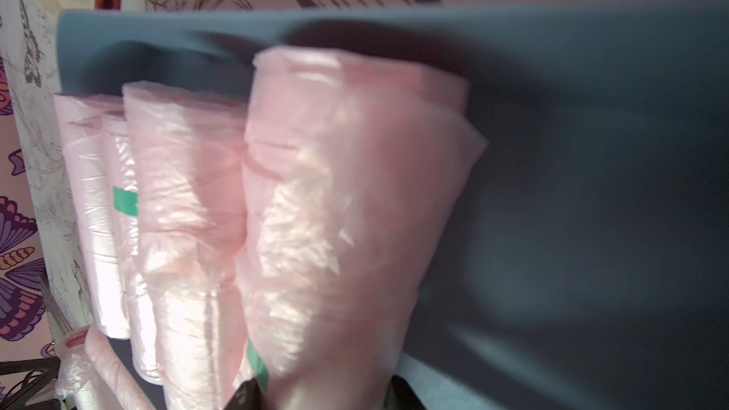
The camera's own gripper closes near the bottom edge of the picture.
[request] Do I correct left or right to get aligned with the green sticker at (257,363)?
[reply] left
